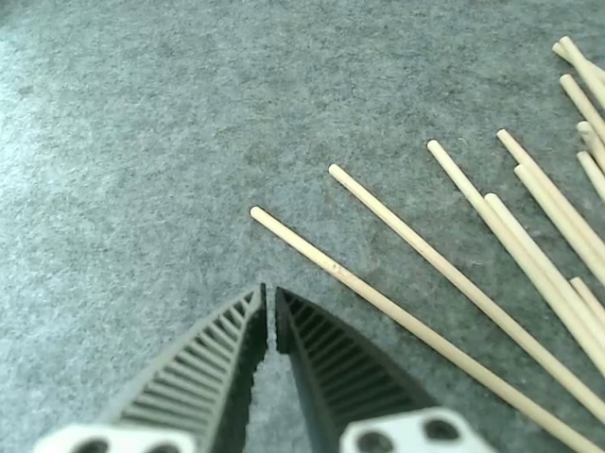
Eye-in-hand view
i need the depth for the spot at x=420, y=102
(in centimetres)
The spot at x=420, y=102 sits about 23.2 centimetres away.
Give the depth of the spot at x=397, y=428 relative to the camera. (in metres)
0.073 metres from the camera.
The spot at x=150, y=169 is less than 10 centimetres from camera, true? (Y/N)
N
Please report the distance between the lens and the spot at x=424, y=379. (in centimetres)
Roughly 16.6 centimetres from the viewpoint.
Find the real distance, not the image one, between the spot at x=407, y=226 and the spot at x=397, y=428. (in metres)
I'd say 0.129 metres.
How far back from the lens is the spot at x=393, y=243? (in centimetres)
It's roughly 19.3 centimetres from the lens.
